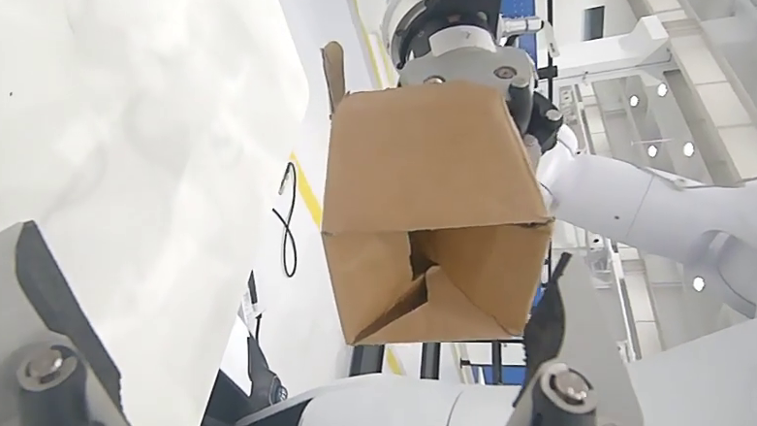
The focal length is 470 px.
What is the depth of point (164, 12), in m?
0.399
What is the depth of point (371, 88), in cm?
320.2
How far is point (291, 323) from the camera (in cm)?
190.6
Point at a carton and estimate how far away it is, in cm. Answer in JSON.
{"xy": [432, 171], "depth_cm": 18.3}
